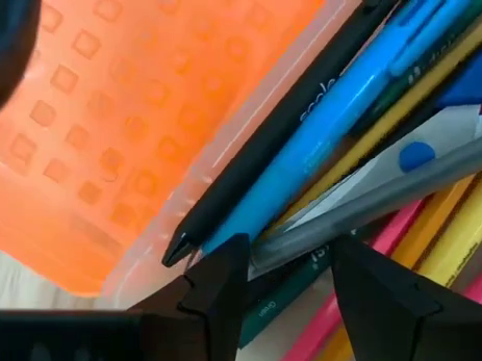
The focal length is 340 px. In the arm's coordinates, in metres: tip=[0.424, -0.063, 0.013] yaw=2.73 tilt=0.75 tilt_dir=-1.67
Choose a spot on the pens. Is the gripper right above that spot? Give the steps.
Pens: at (406, 108)
Going straight down, the gripper lands at: (291, 249)
Error right in the picture ≈ 0.039 m
Error up in the picture ≈ 0.038 m
Picture right, in the arm's axes = (cos(yaw), sin(yaw)) = (cos(2.73), sin(2.73)) = (-0.916, 0.400)
Picture up, in the arm's axes = (-sin(yaw), cos(yaw)) = (-0.400, -0.916)
Move = error right * picture right + error up * picture up = 0.039 * (-0.916, 0.400) + 0.038 * (-0.400, -0.916) = (-0.051, -0.019) m
New position = tip + move = (0.424, -0.063) + (-0.051, -0.019) = (0.373, -0.082) m
Distance to move = sqrt((-0.051)^2 + (-0.019)^2) = 0.054 m
Lined up (within 0.02 m)? 0.054 >= 0.02, so no
